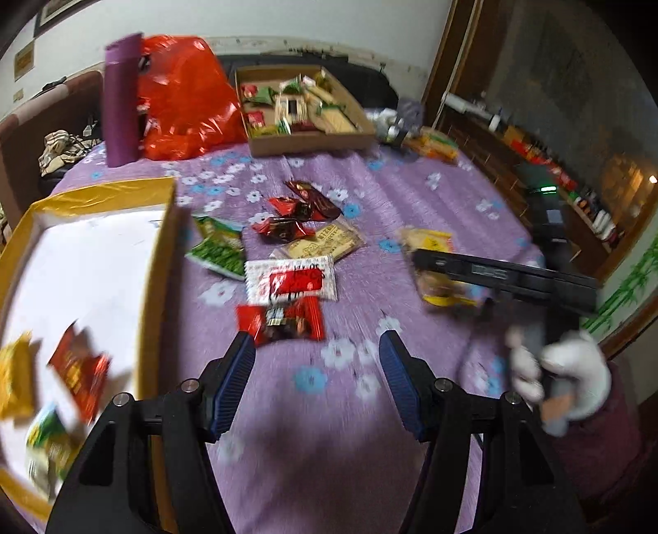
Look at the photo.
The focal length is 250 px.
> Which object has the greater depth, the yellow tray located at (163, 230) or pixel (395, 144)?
pixel (395, 144)
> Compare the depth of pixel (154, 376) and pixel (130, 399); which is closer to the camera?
pixel (130, 399)
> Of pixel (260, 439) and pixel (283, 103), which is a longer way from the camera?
pixel (283, 103)
